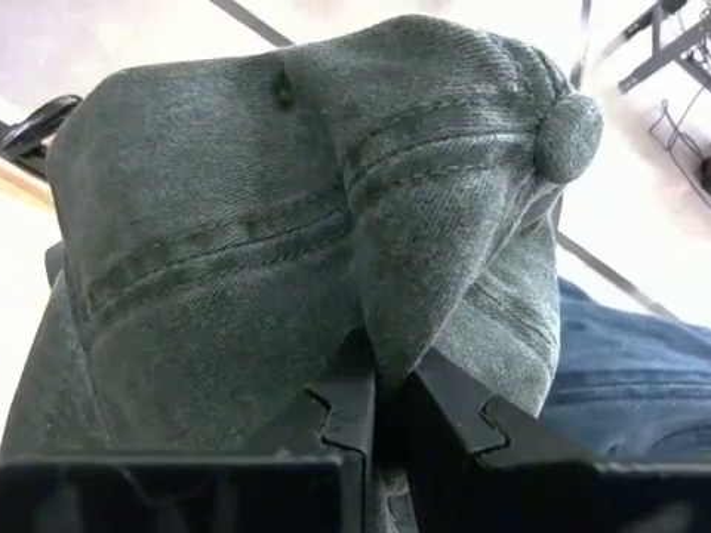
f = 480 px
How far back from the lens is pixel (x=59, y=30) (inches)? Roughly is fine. approx. 53 in
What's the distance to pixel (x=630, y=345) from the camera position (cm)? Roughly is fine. approx. 21 cm
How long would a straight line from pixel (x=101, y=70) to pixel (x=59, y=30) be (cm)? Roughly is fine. approx. 16 cm
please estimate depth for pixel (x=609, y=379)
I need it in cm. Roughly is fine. approx. 20 cm
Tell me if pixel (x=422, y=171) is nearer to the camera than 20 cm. yes
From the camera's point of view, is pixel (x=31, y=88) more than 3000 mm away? no
